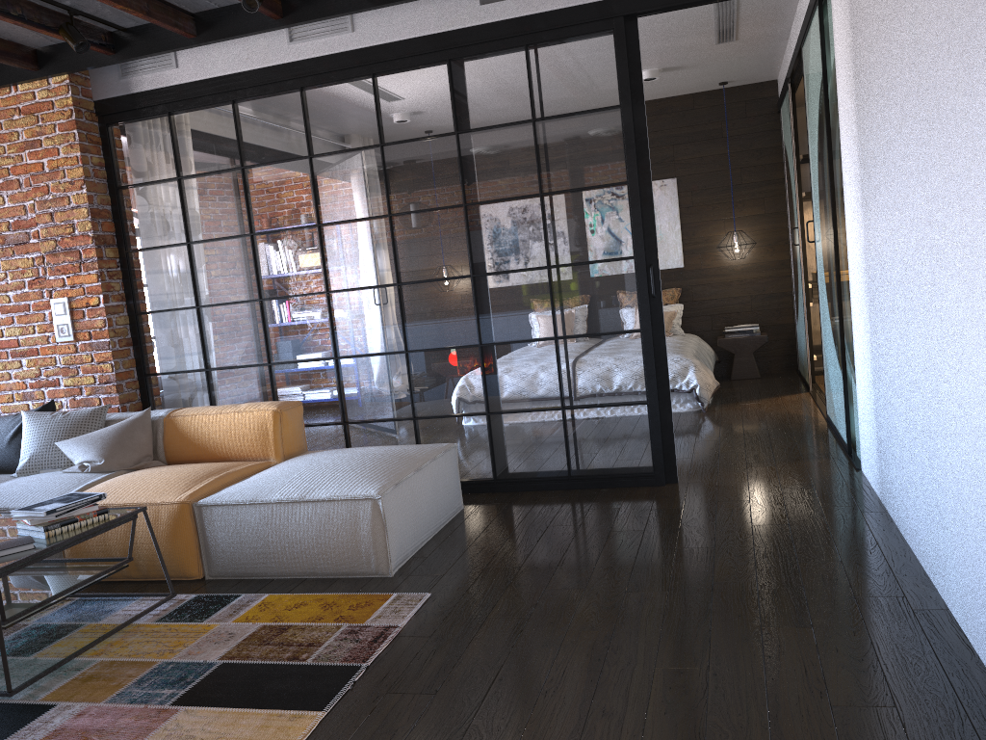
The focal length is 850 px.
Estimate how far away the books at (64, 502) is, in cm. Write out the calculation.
Edges: (16, 516), (102, 492)
Physical span ≈ 33.6 cm
Span in the image = sqrt((102 - 16)^2 + (516 - 492)^2) = 89 px
Depth = focal length * physical span / span in the image = 850 * 33.6 / 89 = 320.9 cm
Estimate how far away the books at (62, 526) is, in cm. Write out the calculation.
Edges: (18, 533), (109, 518)
Physical span ≈ 34.7 cm
Span in the image = sqrt((109 - 18)^2 + (533 - 518)^2) = 92 px
Depth = focal length * physical span / span in the image = 850 * 34.7 / 92 = 320.6 cm
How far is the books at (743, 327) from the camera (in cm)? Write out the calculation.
Edges: (724, 328), (759, 326)
Physical span ≈ 32.8 cm
Span in the image = sqrt((759 - 724)^2 + (328 - 326)^2) = 35 px
Depth = focal length * physical span / span in the image = 850 * 32.8 / 35 = 796.6 cm
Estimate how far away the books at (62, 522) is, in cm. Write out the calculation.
Edges: (17, 532), (108, 512)
Physical span ≈ 34.8 cm
Span in the image = sqrt((108 - 17)^2 + (532 - 512)^2) = 93 px
Depth = focal length * physical span / span in the image = 850 * 34.8 / 93 = 318.1 cm
